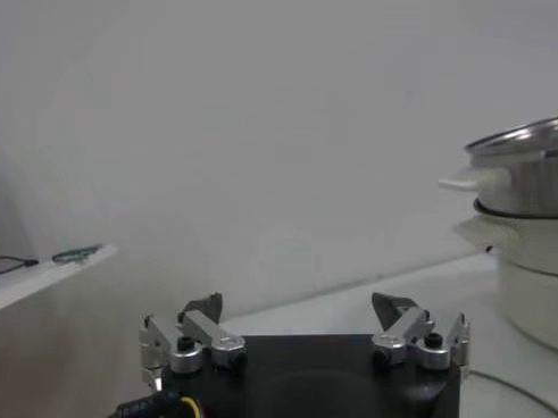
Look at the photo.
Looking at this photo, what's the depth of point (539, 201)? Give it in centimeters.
approx. 34.0 cm

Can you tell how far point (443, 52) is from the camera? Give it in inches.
approx. 26.2 in

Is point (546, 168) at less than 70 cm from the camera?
yes

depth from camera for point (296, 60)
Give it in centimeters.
approx. 68.8 cm

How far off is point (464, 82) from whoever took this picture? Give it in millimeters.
approx. 669 mm

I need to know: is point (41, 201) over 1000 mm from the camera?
no

